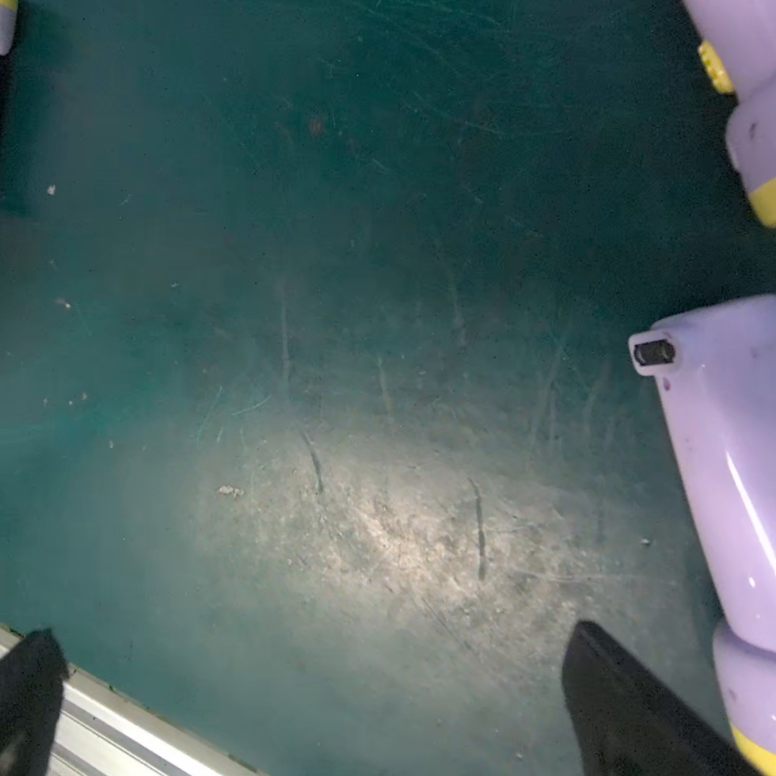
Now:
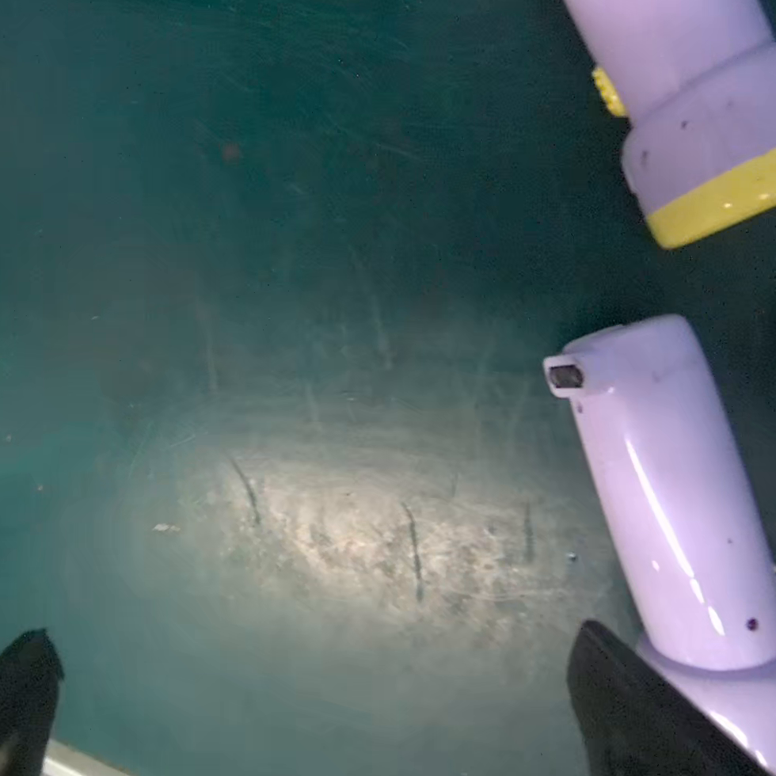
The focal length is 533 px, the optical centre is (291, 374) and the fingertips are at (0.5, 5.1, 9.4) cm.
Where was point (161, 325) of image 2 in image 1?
[236, 295]
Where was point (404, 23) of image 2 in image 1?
[498, 1]
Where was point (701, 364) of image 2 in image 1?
out of view
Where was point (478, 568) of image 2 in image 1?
[545, 549]
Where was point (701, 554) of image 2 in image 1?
out of view
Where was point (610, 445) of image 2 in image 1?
[697, 424]
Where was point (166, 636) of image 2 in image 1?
[223, 596]
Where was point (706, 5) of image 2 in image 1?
out of view
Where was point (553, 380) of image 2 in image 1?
[638, 358]
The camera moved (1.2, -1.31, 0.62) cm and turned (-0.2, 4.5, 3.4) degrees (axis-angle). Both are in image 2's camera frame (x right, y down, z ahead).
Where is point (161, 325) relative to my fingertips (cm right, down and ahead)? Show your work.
In image 1: (236, 295)
Lens distortion: small
With the camera's turn undone = (236, 295) rotated by (0.2, -4.5, -3.4) degrees = (189, 297)
Shift in x = 189 - 161 = 28 px
Pixels from centre = 189 - 291 = -102 px
Depth = (focal length · move right - pixels from centre · move ahead) / shift = (533 · 1.2 - (-102) · 0.62) / 28 = (639.6 - (-63.24)) / 28 = 702.84 / 28 = 25.1 cm
Right of the camera ≈ -6.2 cm
Down from the camera ≈ -2.1 cm
From the fingertips = (right, down, depth) - fingertips = (-6.2, -2.1, 25.1) - (0.5, 5.1, 9.4) = (-6.7, -7.2, 15.7) cm
Between the fingers? no
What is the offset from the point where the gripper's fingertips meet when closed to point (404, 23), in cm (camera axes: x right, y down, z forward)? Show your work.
In image 1: (498, 1)
Lens distortion: small, but non-square pixels can throw off triangulation
Depth ≈ 19.5 cm
Right of the camera ≈ 4.1 cm
Down from the camera ≈ -12.0 cm
From the fingertips = (right, down, depth) - fingertips = (4.1, -12.0, 19.5) - (0.5, 5.1, 9.4) = (3.6, -17.1, 10.1) cm
Between the fingers? no
